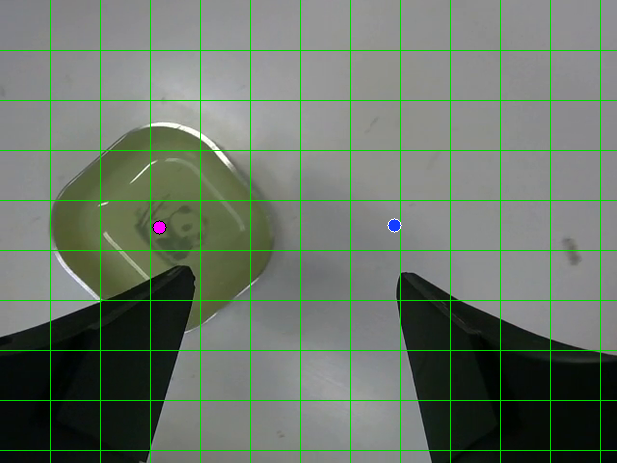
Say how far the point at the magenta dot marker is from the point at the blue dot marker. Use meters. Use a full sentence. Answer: The direct distance between the point at the magenta dot marker and the point at the blue dot marker works out to 0.20 m.
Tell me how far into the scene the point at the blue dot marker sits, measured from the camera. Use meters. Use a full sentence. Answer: Looking through the camera, the point at the blue dot marker is about 0.34 m away.
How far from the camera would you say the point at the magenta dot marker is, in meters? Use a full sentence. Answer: The scene depth at the point at the magenta dot marker is 0.31 m.
